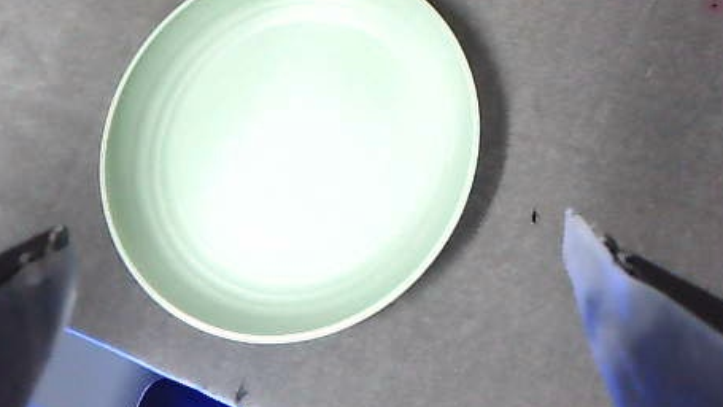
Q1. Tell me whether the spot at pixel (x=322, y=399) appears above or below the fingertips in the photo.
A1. below

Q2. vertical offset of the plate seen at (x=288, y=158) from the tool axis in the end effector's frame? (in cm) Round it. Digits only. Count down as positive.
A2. 9

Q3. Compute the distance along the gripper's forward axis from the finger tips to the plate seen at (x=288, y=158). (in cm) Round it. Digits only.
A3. 22

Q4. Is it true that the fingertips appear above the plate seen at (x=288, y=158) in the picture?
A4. no

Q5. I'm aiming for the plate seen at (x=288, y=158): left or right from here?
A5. left

